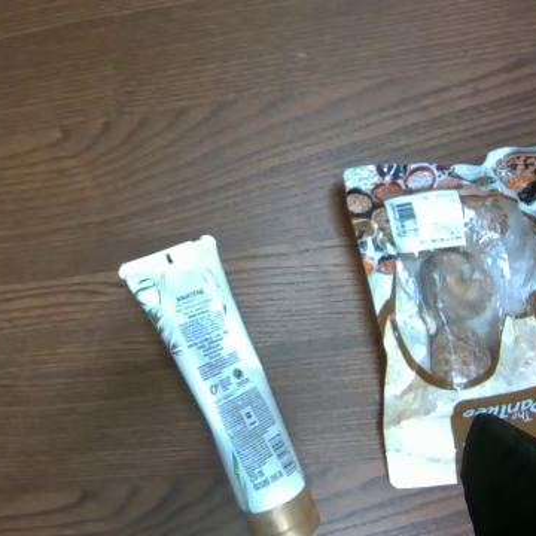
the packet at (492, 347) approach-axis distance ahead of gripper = 20 cm
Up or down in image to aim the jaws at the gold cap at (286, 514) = down
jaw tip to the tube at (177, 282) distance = 25 cm
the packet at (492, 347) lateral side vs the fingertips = right
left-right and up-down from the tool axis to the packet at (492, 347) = right: 20 cm, then down: 12 cm
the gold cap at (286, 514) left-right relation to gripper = right
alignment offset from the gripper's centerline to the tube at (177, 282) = left: 2 cm, then down: 9 cm
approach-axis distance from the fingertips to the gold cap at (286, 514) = 14 cm
